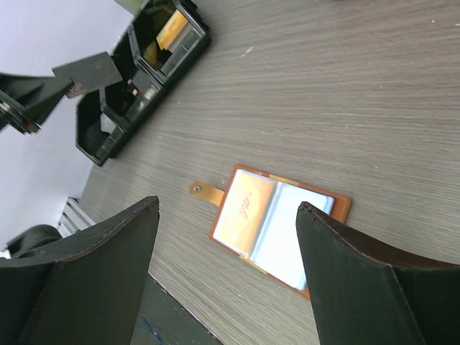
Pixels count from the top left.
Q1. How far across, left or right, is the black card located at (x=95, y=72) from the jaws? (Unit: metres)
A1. left by 0.210 m

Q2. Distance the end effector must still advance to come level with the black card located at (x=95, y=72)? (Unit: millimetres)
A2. about 315 mm

